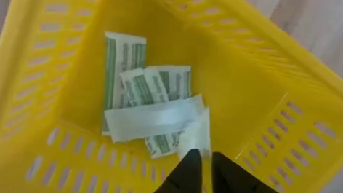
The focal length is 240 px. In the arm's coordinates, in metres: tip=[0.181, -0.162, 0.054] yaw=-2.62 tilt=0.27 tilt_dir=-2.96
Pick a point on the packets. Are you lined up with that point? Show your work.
Packets: pixel (143, 89)
Where the gripper would land: (188, 126)
Error right in the image ≈ -0.024 m
Error up in the image ≈ 0.023 m
Image right, in the arm's axes = (cos(yaw), sin(yaw)) = (cos(-2.62), sin(-2.62)) = (-0.867, -0.498)
Image up, in the arm's axes = (-sin(yaw), cos(yaw)) = (0.498, -0.867)
Move = error right * image right + error up * image up = -0.024 * (-0.867, -0.498) + 0.023 * (0.498, -0.867) = (0.032, -0.008) m
Target = tip + move = (0.181, -0.162) + (0.032, -0.008) = (0.213, -0.170) m
Distance to move = sqrt(0.032^2 + (-0.008)^2) = 0.033 m
Lined up (within 0.02 m)? 0.033 >= 0.02, so no
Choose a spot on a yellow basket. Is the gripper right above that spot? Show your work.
Yellow basket: pixel (225, 85)
Where the gripper would land: (188, 126)
Error right in the image ≈ 0.026 m
Error up in the image ≈ 0.021 m
Image right, in the arm's axes = (cos(yaw), sin(yaw)) = (cos(-2.62), sin(-2.62)) = (-0.867, -0.498)
Image up, in the arm's axes = (-sin(yaw), cos(yaw)) = (0.498, -0.867)
Move = error right * image right + error up * image up = 0.026 * (-0.867, -0.498) + 0.021 * (0.498, -0.867) = (-0.012, -0.031) m
Target = tip + move = (0.181, -0.162) + (-0.012, -0.031) = (0.169, -0.193) m
Distance to move = sqrt((-0.012)^2 + (-0.031)^2) = 0.033 m
Lined up (within 0.02 m)? 0.033 >= 0.02, so no
